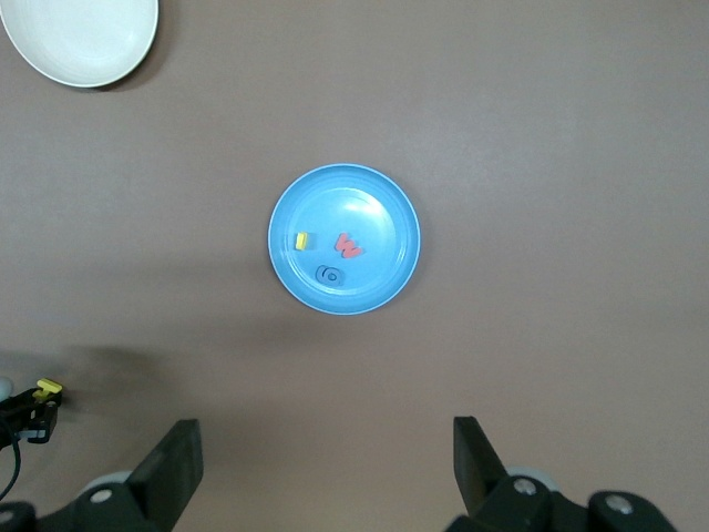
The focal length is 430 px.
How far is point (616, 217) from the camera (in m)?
0.567
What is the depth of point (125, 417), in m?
0.629
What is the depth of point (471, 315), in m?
0.591
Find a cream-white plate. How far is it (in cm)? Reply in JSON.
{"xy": [78, 39], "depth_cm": 54.7}
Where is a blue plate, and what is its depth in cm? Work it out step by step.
Pixel: (382, 211)
Opposite edges: (267, 239), (420, 239)
Apparent size = 420 - 267 = 153 px
Actual size ≈ 19.9 cm
Distance = focal length × actual size / apparent size = 430 × 19.9 / 153 = 55.9 cm
